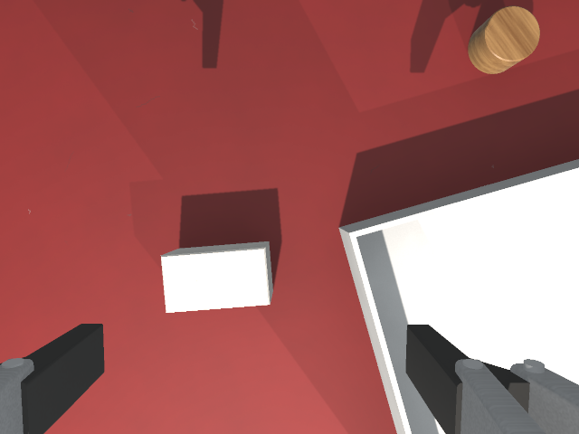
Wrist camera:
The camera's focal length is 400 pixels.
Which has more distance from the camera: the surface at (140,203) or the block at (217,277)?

surface at (140,203)

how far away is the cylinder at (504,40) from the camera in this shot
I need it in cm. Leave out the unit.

23.8

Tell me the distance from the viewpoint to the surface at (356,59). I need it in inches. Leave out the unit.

10.3

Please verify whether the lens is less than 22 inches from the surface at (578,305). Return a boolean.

true

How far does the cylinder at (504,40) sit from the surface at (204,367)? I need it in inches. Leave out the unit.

11.0

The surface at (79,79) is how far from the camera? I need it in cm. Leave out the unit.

26.5

